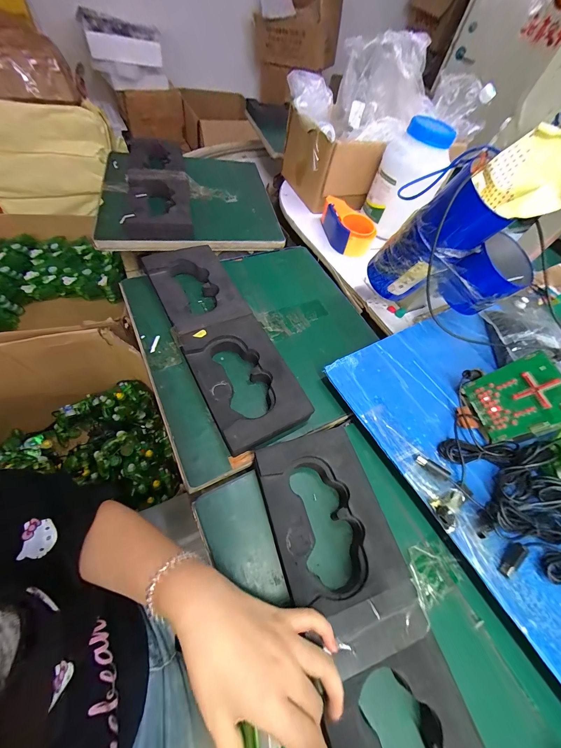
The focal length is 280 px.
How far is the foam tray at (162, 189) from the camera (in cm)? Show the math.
Edge pixels: (158, 139), (158, 239)
Real span ≈ 24.5 cm
Apparent span = 239 - 139 = 100 px
Distance = focal length × real span / apparent span = 280 × 24.5 / 100 = 68.6 cm
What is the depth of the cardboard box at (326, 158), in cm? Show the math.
Edge pixels: (286, 131), (378, 168)
Real span ≈ 25.4 cm
Apparent span = √((378 - 286)² + (168 - 131)²) = 99 px
Distance = focal length × real span / apparent span = 280 × 25.4 / 99 = 71.8 cm
